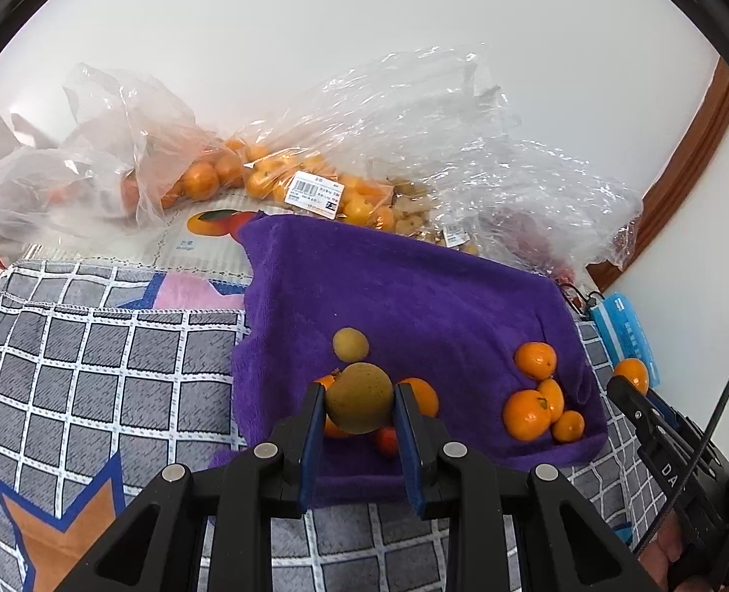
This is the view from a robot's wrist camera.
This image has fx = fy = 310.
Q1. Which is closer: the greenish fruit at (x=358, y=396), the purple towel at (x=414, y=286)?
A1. the greenish fruit

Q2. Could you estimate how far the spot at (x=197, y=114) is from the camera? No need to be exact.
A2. 29 centimetres

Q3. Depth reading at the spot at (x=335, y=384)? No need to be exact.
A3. 11 centimetres

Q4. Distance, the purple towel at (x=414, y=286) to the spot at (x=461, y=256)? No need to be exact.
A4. 6 centimetres

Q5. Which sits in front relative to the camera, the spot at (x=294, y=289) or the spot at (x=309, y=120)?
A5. the spot at (x=294, y=289)

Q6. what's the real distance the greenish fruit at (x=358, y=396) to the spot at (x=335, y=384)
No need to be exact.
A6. 1 centimetre

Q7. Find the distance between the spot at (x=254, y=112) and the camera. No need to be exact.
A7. 30 centimetres

